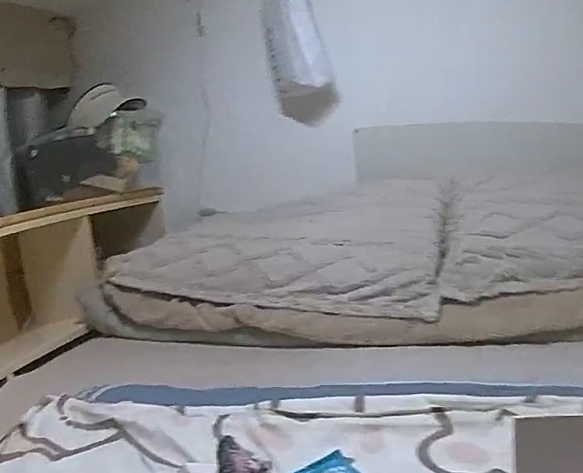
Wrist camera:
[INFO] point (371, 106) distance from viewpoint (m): 1.33
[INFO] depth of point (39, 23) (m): 1.44
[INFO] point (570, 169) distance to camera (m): 1.11
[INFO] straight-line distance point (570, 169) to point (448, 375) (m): 0.66
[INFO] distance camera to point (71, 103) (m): 1.60
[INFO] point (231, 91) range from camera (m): 1.44
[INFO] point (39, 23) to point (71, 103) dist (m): 0.30
